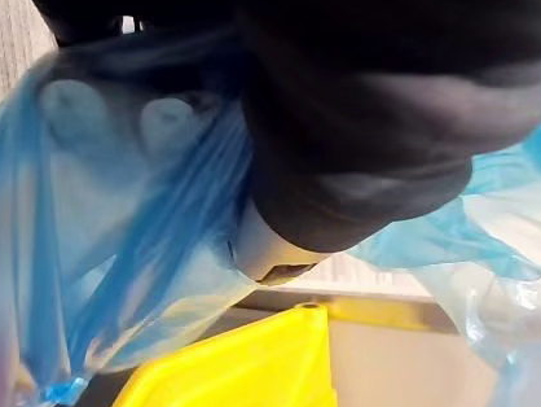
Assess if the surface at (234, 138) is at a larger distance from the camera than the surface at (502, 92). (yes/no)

Yes.

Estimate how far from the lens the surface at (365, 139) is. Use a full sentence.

The distance from the camera to the surface at (365, 139) is 2.6 in.

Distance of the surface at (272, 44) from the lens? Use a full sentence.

The surface at (272, 44) appears at a camera distance of 2.5 in.

